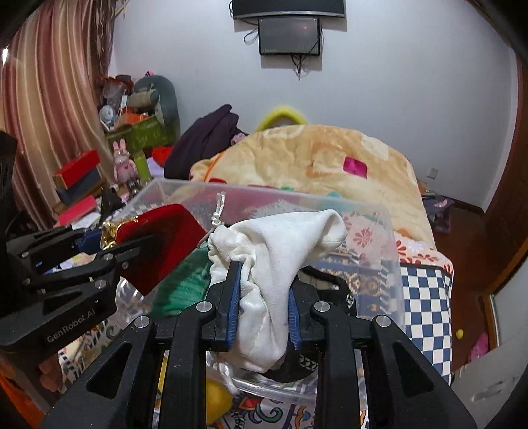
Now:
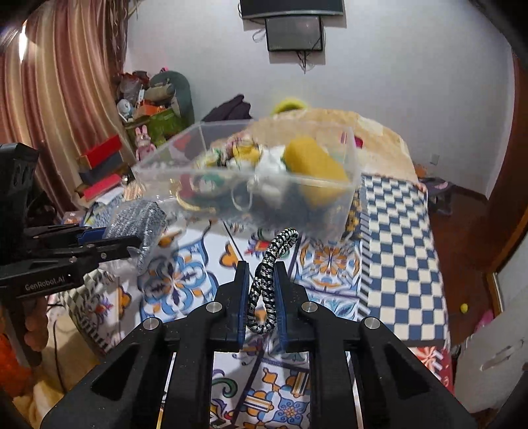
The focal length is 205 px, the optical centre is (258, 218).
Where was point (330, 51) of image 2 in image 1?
[328, 56]
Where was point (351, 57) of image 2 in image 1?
[351, 63]
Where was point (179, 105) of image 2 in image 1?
[163, 113]
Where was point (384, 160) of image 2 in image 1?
[391, 194]
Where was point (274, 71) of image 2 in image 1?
[266, 77]
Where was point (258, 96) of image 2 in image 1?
[247, 104]
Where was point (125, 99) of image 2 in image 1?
[108, 105]
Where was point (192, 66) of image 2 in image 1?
[179, 70]
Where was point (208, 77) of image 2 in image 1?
[194, 82]
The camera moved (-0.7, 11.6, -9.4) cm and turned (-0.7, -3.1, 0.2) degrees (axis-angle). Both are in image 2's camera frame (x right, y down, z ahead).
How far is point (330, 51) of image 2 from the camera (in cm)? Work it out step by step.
In image 1: (328, 56)
Lens distortion: too large to triangulate
Depth by eye ≈ 102.0 cm
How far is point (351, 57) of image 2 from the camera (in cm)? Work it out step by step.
In image 1: (351, 63)
Lens distortion: too large to triangulate
Depth by eye ≈ 99.2 cm
